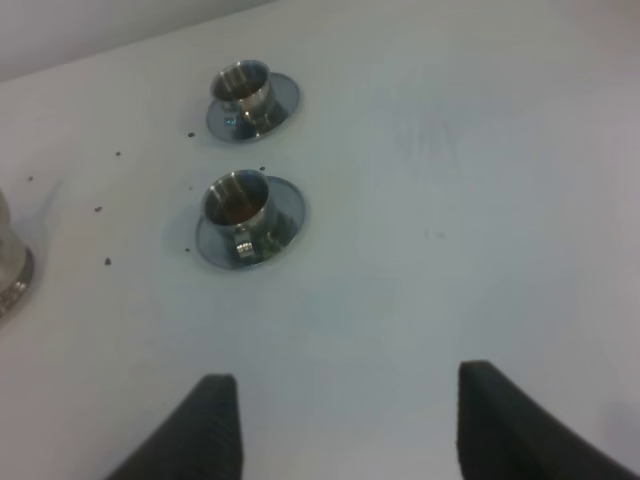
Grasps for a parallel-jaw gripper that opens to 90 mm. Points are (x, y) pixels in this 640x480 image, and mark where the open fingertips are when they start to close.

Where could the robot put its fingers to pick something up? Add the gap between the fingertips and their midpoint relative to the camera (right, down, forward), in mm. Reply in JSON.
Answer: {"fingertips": [[191, 236], [287, 183]], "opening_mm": 88, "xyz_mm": [-63, -28, 485]}

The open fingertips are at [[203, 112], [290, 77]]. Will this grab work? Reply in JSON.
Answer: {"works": true}

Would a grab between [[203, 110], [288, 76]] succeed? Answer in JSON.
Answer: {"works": true}

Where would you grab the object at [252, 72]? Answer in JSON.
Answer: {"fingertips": [[205, 122], [277, 74]]}

